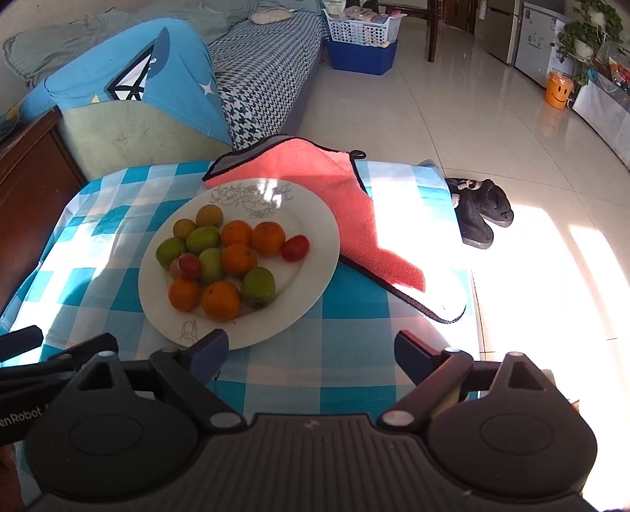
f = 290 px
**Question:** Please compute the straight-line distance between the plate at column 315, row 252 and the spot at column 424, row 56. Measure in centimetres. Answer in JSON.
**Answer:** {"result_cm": 230.5}

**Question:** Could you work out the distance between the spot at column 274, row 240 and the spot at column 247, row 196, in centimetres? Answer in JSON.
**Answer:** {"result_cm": 9.4}

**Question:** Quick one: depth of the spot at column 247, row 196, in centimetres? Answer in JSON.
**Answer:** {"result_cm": 32.0}

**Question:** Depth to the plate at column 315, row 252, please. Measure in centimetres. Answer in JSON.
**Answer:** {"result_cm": 25.9}

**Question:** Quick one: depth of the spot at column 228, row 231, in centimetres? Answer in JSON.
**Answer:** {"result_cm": 26.4}

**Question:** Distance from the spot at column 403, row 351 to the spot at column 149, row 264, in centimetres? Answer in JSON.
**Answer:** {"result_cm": 26.4}

